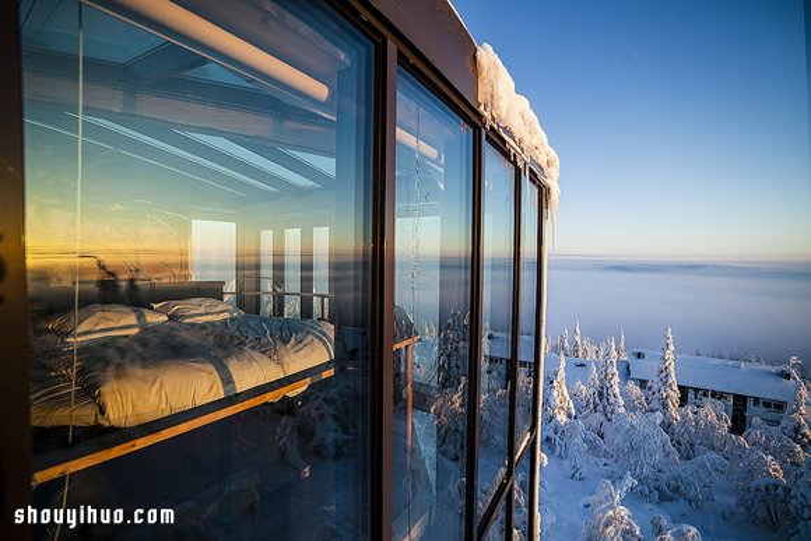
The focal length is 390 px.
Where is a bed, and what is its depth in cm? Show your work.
Pixel: (162, 359)
Opposite edges: (31, 376), (333, 337)
Span in pixels = √((333 − 31)² + (376 − 337)²) = 305 px
True span ≈ 150.7 cm
Depth = focal length × true span / span in pixels = 390 × 150.7 / 305 = 192.7 cm
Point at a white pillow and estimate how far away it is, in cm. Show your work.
Pixel: (104, 322)
Opposite edges: (48, 326), (165, 316)
Span in pixels = √((165 − 48)² + (326 − 316)²) = 117 px
True span ≈ 63.5 cm
Depth = focal length × true span / span in pixels = 390 × 63.5 / 117 = 211.7 cm
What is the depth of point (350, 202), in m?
1.590
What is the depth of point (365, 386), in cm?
162.1
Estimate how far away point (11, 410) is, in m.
0.797
